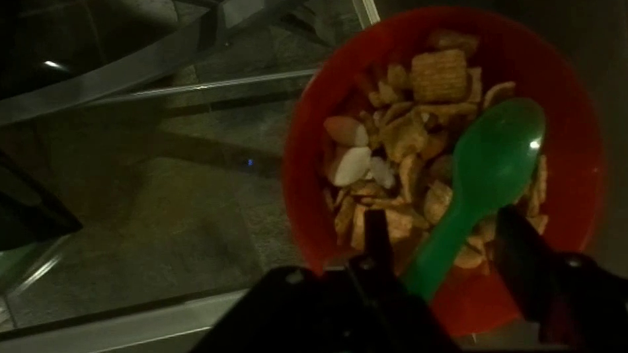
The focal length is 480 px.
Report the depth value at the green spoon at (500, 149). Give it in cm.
17.3
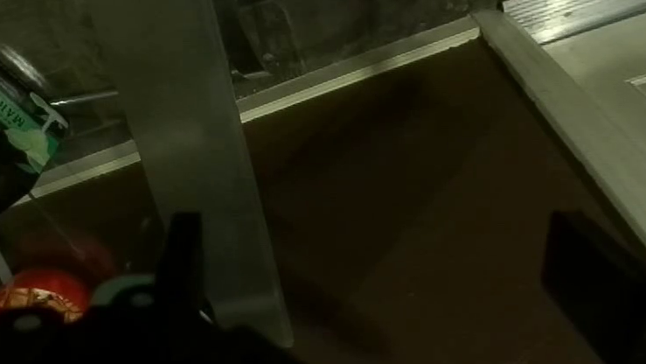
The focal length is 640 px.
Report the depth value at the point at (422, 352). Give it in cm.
70.0
